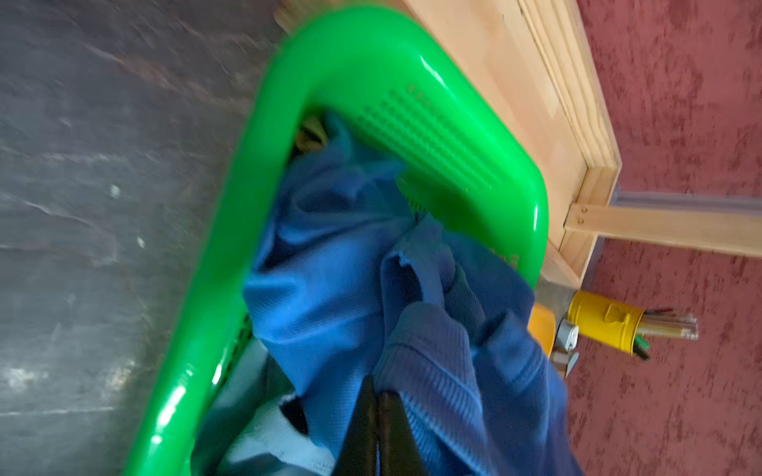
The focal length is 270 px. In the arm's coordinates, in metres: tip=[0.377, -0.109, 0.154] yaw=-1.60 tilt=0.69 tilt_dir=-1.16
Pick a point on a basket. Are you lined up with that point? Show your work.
Basket: at (361, 65)
Going straight down, the gripper lands at: (313, 321)
Error right in the image ≈ 0.031 m
Error up in the image ≈ 0.121 m
Image right, in the arm's axes = (cos(yaw), sin(yaw)) = (cos(-1.60), sin(-1.60)) = (-0.029, -1.000)
Image up, in the arm's axes = (-sin(yaw), cos(yaw)) = (1.000, -0.029)
Move = error right × image right + error up × image up = 0.031 × (-0.029, -1.000) + 0.121 × (1.000, -0.029) = (0.120, -0.035) m
New position = tip + move = (0.377, -0.109) + (0.120, -0.035) = (0.497, -0.144) m
Distance to move = √(0.120² + (-0.035)²) = 0.125 m
Lined up (within 0.02 m)? 0.125 ≥ 0.02, so no
